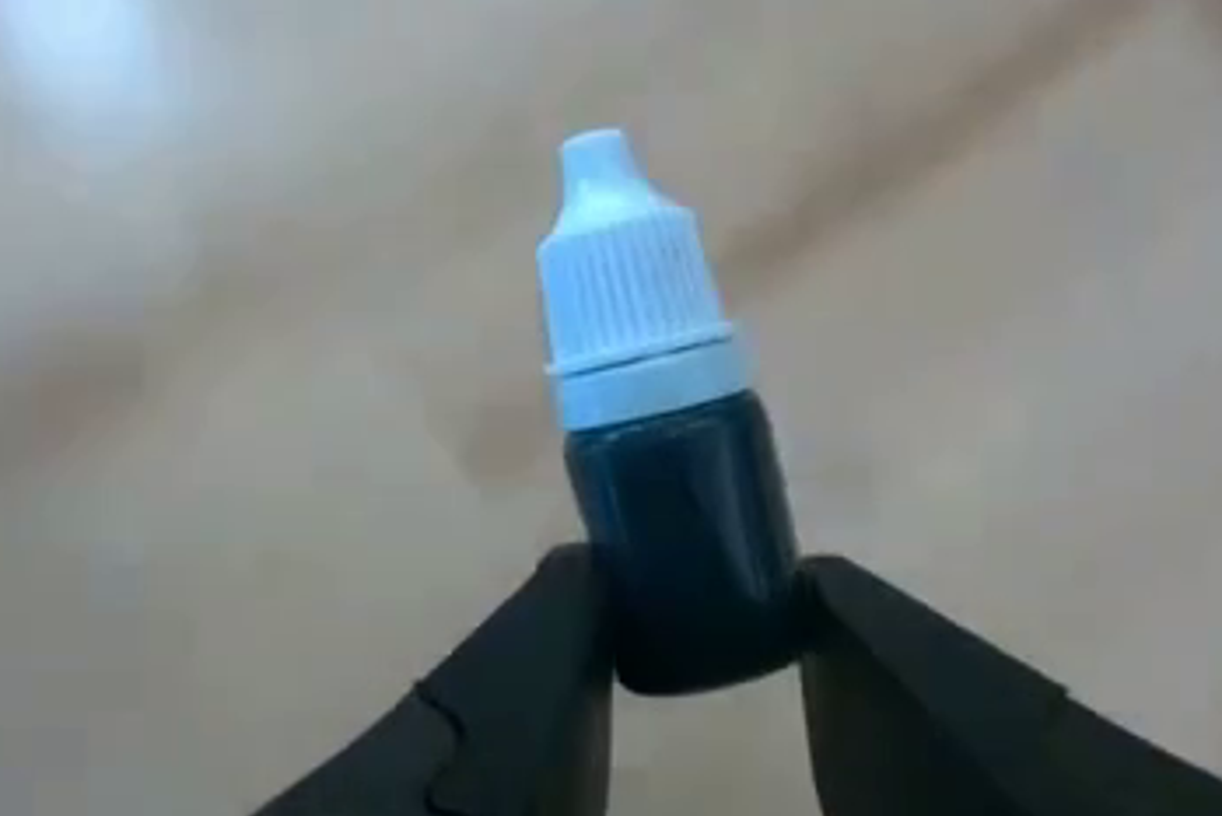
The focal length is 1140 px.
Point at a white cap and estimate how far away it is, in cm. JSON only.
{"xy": [649, 358], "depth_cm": 9.5}
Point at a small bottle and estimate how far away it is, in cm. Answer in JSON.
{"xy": [674, 457], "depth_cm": 9.3}
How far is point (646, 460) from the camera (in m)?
0.093
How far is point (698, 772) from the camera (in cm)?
15.5
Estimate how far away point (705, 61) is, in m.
0.203
